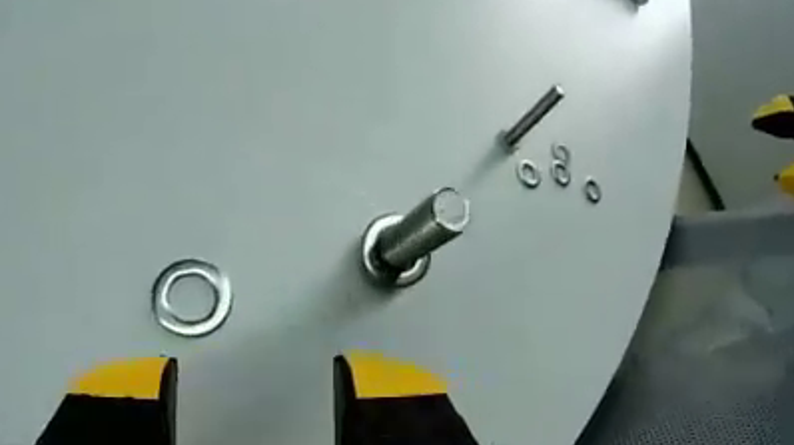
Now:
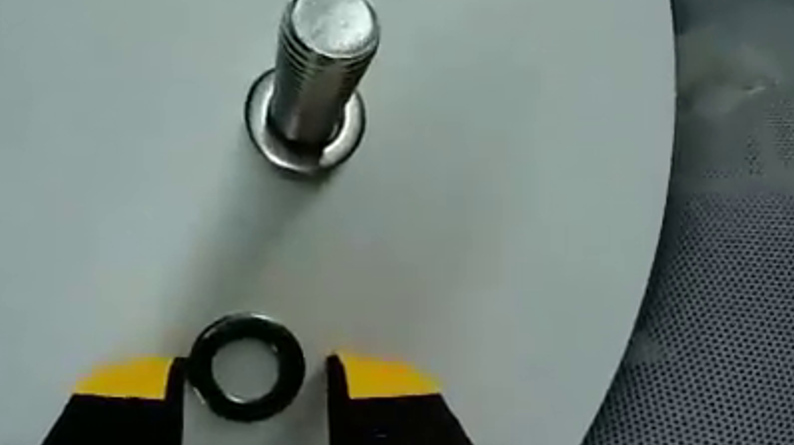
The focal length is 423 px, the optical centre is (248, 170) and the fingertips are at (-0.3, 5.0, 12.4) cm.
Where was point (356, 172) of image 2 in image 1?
[415, 293]
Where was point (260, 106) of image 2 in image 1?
[372, 234]
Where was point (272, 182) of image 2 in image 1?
[360, 280]
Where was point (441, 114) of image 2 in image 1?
[474, 278]
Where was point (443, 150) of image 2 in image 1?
[469, 300]
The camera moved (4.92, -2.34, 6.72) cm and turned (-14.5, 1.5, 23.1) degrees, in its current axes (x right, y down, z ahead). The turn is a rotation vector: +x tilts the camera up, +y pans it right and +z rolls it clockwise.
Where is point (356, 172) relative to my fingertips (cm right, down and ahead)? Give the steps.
Same point in image 1: (415, 293)
Lens distortion: too large to triangulate
Estimated depth ≈ 13.6 cm
Right of the camera = (x − centre x) × depth ÷ focal length = (356 − 248) × 13.6 ÷ 423 = 3.5 cm
Down from the camera = (y − centre y) × depth ÷ focal length = (172 − 170) × 13.6 ÷ 423 = 0.1 cm
Offset = (right, down, depth) − fingertips = (3.5, 0.1, 13.6) − (-0.3, 5.0, 12.4) = (3.8, -4.9, 1.2) cm
Between the fingers? no
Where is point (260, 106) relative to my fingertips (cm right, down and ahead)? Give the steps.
Same point in image 1: (372, 234)
Lens distortion: too large to triangulate
Estimated depth ≈ 13.0 cm
Right of the camera = (x − centre x) × depth ÷ focal length = (260 − 248) × 13.0 ÷ 423 = 0.4 cm
Down from the camera = (y − centre y) × depth ÷ focal length = (106 − 170) × 13.0 ÷ 423 = -2.0 cm
Offset = (right, down, depth) − fingertips = (0.4, -2.0, 13.0) − (-0.3, 5.0, 12.4) = (0.7, -7.0, 0.6) cm
Between the fingers? no
